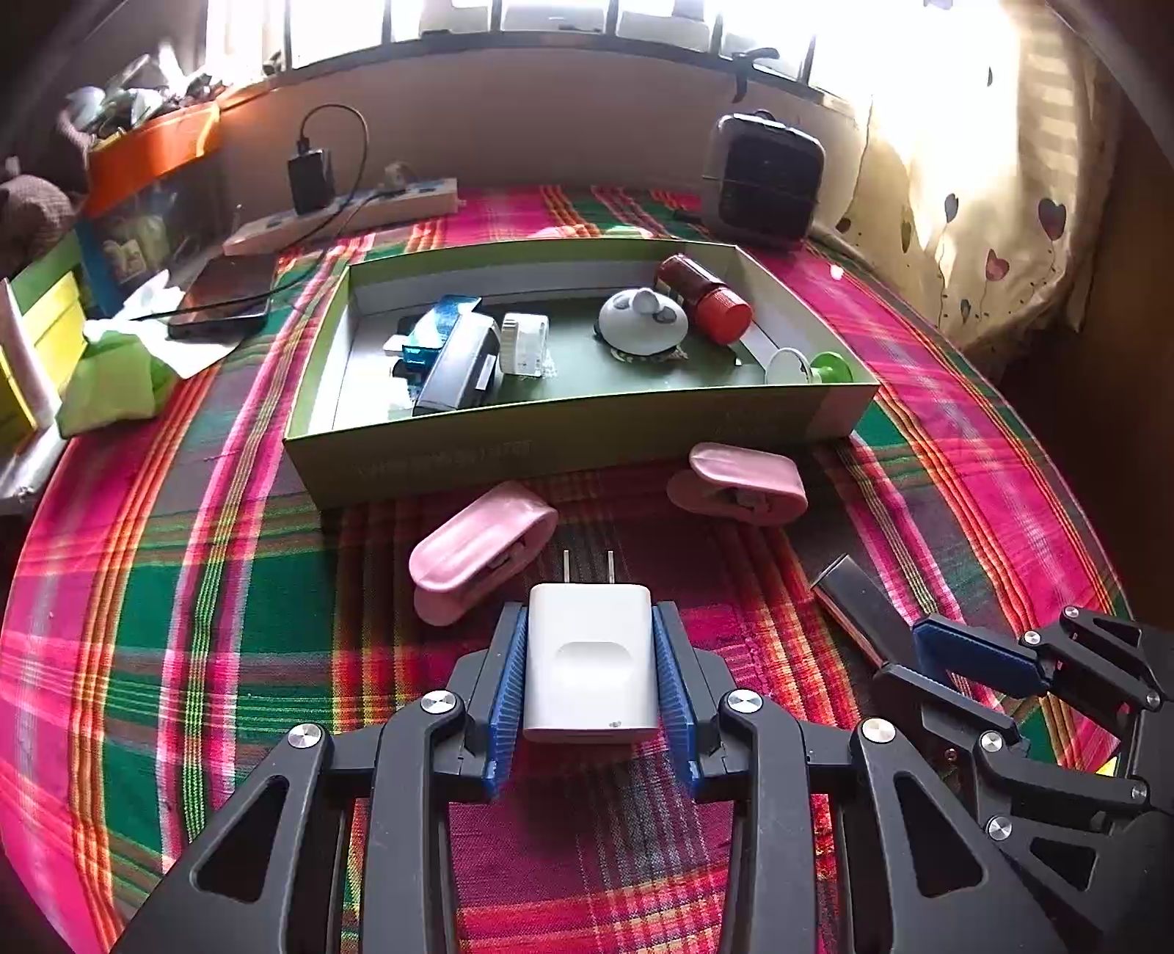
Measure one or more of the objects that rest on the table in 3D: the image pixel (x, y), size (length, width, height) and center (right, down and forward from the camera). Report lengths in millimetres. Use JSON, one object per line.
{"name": "pink plastic clip", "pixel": [496, 536], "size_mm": [46, 19, 24], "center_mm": [-31, 24, 126]}
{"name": "pink plastic clip", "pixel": [757, 488], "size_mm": [49, 17, 24], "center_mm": [53, 5, 152]}

